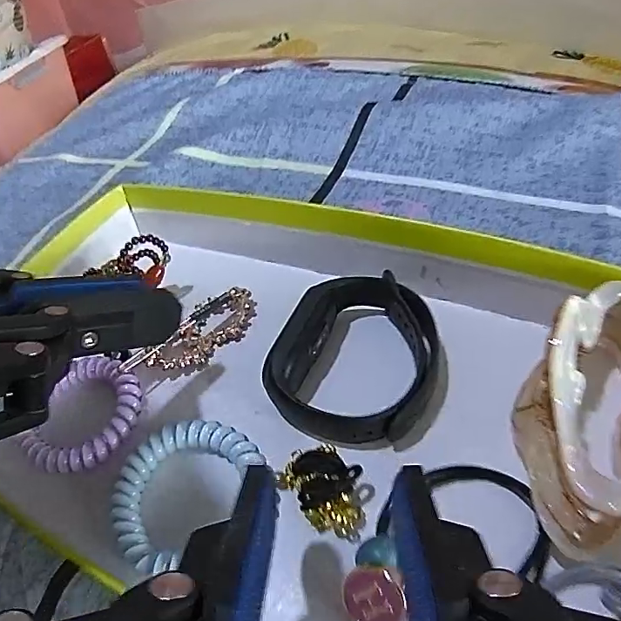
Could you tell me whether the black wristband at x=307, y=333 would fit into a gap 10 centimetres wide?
Yes
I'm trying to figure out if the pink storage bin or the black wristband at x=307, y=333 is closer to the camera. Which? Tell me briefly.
The black wristband, by the look of it.
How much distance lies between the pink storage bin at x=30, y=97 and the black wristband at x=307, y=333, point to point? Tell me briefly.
Just about 136 centimetres.
